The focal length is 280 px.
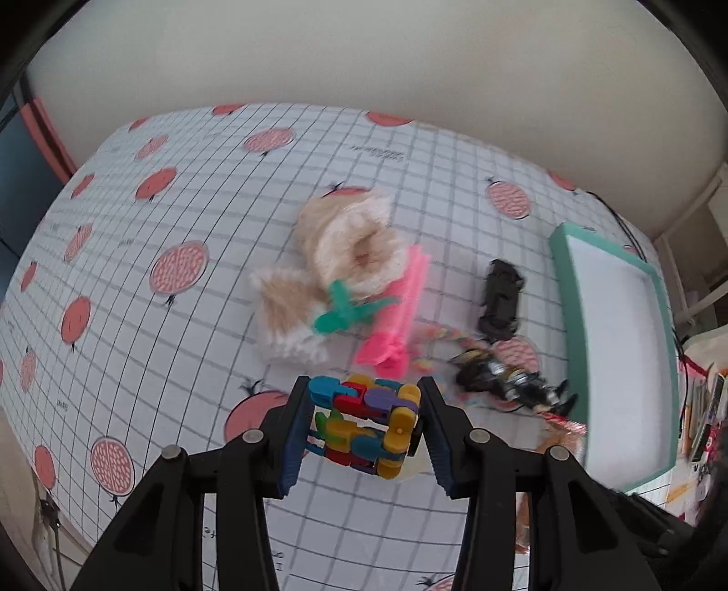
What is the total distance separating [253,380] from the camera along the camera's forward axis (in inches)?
7.76

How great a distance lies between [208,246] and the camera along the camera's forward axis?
24.2cm

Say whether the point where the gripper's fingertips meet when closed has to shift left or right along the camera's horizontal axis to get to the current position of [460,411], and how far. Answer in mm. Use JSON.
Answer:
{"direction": "right", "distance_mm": 34}

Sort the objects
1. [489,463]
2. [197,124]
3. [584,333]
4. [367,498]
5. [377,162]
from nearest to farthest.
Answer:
1. [489,463]
2. [367,498]
3. [584,333]
4. [377,162]
5. [197,124]

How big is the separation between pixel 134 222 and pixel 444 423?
392 millimetres

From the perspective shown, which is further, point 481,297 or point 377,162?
point 377,162

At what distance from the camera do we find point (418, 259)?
0.214 metres

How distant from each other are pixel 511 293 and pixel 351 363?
143 millimetres

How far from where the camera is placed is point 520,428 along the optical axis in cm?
19.1

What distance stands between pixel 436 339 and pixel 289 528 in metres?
0.187

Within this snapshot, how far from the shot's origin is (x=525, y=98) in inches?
11.57

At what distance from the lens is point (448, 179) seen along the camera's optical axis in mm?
293

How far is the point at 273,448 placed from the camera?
0.072 metres

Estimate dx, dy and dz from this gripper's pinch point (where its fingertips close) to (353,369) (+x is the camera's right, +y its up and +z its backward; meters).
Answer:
(-0.007, -0.007, -0.075)

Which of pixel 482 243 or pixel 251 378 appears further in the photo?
pixel 482 243

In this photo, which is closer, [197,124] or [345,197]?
[345,197]

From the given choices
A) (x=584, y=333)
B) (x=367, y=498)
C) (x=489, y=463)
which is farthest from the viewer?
(x=584, y=333)

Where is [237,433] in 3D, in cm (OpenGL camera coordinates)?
(-9.3, -9.0, -18.1)

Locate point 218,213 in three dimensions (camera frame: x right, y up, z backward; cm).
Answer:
(-15.5, 10.7, -25.9)

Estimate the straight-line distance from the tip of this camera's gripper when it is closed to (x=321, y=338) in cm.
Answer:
6.4

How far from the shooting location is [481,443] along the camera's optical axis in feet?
0.231

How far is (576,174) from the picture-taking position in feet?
1.195

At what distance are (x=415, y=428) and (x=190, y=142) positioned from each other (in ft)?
1.572

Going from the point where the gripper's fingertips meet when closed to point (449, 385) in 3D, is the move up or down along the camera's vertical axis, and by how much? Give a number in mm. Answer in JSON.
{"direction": "down", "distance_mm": 21}

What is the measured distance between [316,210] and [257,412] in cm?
16.9

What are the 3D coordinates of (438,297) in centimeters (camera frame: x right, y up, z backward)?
(6.5, 1.4, -23.2)

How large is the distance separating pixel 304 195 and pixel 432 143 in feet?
0.645
